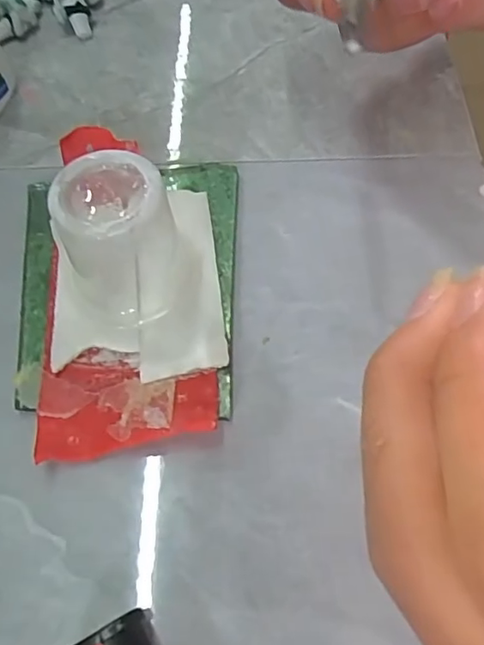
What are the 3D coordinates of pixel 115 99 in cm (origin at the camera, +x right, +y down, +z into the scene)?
(-4.7, -8.2, 20.0)

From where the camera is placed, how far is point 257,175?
0.600ft

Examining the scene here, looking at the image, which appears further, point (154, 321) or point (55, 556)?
point (154, 321)

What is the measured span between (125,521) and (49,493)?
0.82 inches

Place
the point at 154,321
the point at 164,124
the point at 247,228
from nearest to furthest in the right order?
the point at 154,321 → the point at 247,228 → the point at 164,124

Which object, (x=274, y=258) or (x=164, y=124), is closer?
(x=274, y=258)

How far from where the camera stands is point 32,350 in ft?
0.49

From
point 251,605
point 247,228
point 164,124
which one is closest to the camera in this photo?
point 251,605

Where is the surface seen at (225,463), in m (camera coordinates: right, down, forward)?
(-0.004, 0.036, 0.139)

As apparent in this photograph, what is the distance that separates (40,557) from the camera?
129mm

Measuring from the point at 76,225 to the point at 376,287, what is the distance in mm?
88

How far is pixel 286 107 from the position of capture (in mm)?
198

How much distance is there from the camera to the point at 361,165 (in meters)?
0.18

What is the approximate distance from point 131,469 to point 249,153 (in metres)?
0.11

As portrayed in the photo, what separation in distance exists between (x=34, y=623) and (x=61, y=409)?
4.9 cm

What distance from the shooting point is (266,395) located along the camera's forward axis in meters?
0.15

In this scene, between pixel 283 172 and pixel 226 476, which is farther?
pixel 283 172

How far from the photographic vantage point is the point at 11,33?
0.21 metres

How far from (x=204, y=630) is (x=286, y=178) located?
0.438 feet

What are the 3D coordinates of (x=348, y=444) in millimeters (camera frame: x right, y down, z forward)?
(27, 31, 140)

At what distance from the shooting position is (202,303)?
0.15 m

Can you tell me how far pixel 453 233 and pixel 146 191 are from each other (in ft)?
0.32

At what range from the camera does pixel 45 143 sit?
0.19 meters
